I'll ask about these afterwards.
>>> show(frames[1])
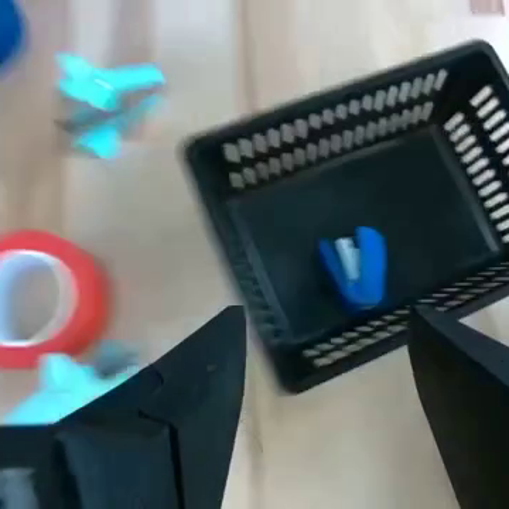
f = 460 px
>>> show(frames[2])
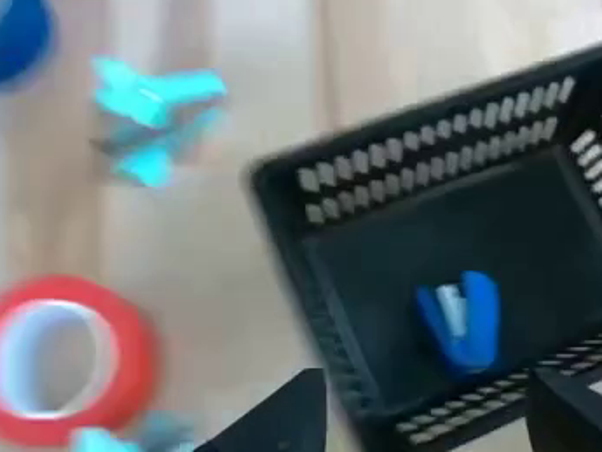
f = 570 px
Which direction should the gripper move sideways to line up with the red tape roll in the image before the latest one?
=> Left
